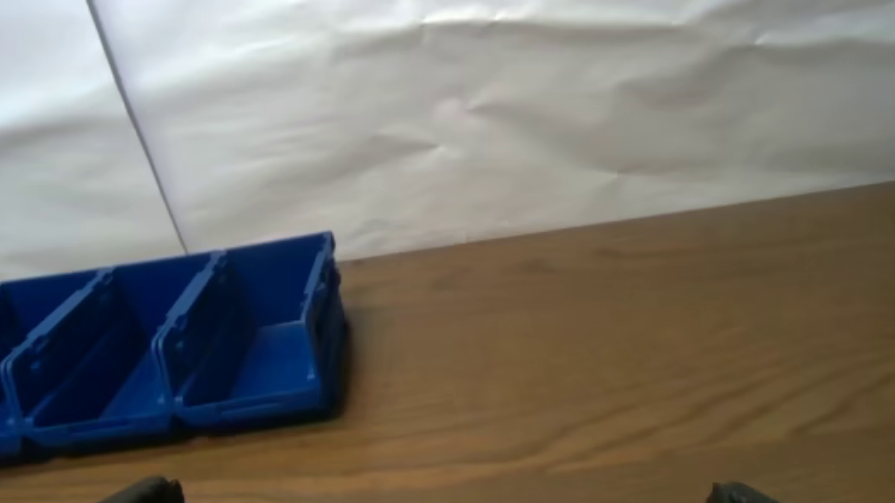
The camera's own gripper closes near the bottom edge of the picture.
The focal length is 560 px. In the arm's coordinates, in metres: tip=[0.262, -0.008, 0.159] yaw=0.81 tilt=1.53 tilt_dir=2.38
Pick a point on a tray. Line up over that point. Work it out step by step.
Tray: pixel (251, 404)
Spot straight below the gripper: below the picture
Gap right in the picture ≈ -0.156 m
Gap up in the picture ≈ 0.212 m
Picture right, in the arm's axes = (cos(yaw), sin(yaw)) = (cos(0.81), sin(0.81)) = (0.689, 0.724)
Picture up, in the arm's axes = (-sin(yaw), cos(yaw)) = (-0.724, 0.689)
Move = gap right * picture right + gap up * picture up = -0.156 * (0.689, 0.724) + 0.212 * (-0.724, 0.689) = (-0.261, 0.033) m
New position = tip + move = (0.262, -0.008) + (-0.261, 0.033) = (0.001, 0.025) m
Distance to move = sqrt((-0.261)^2 + 0.033^2) = 0.263 m
Lined up before moving (within 0.02 m)? 0.263 >= 0.02, so no
